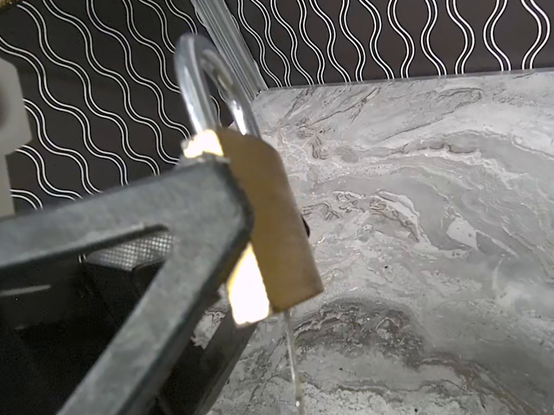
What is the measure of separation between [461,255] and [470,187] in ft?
0.249

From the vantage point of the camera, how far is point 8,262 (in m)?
0.080

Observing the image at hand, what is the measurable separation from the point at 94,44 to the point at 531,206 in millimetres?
611

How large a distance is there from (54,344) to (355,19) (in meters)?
0.569

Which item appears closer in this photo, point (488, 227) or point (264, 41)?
point (488, 227)

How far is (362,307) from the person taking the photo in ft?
1.036

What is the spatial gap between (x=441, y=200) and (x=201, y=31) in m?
0.554

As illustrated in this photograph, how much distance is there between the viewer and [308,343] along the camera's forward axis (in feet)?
1.042

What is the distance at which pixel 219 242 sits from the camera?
0.250 ft

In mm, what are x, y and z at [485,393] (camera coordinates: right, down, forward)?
(130, 109, 227)

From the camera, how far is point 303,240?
0.098 m

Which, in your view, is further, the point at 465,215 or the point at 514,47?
the point at 514,47

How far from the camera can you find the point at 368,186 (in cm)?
41.7

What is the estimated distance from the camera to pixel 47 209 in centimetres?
8.2

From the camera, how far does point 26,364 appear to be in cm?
9.0

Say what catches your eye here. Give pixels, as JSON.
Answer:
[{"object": "key", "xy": [296, 381]}]

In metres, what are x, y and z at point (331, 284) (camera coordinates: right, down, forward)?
(0.050, 0.066, 0.347)

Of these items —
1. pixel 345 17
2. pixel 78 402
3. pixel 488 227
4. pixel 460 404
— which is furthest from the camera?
pixel 345 17
